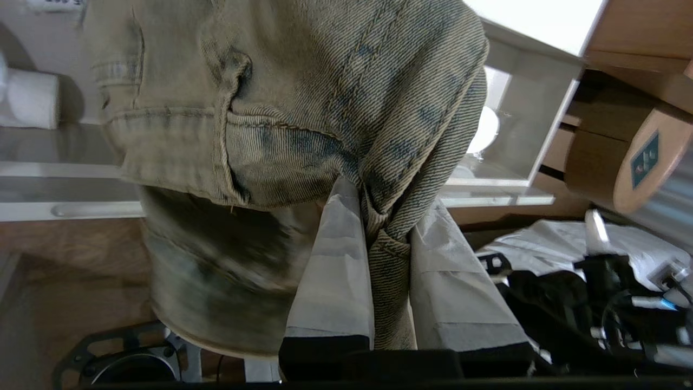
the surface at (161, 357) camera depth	16 inches
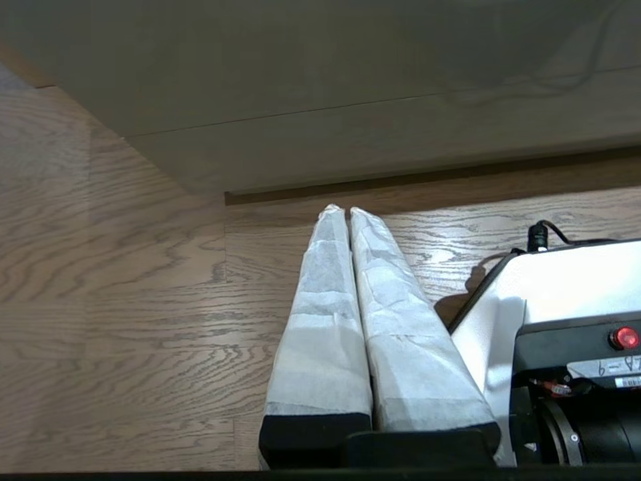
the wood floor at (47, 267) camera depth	37 inches
